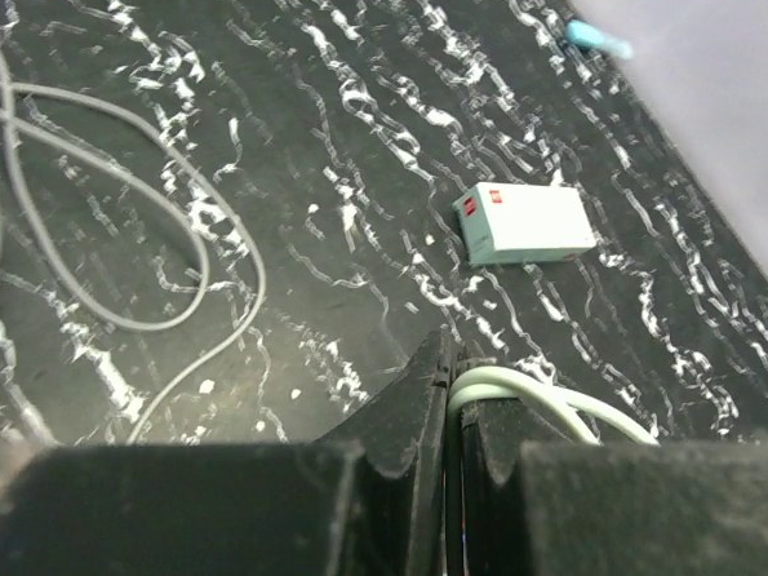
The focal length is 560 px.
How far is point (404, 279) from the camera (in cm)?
39.9
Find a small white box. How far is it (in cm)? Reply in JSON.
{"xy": [525, 221], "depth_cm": 44.2}
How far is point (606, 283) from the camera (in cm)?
52.0
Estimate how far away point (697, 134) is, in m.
0.709
